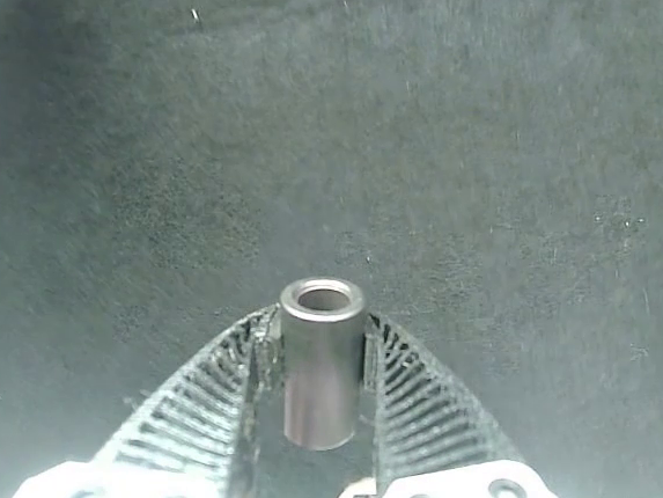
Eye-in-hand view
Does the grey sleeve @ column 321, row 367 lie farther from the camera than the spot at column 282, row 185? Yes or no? no
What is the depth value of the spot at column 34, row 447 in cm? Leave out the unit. 26.5
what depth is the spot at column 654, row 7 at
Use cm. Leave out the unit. 21.0
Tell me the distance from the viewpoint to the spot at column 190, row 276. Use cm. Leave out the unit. 24.9
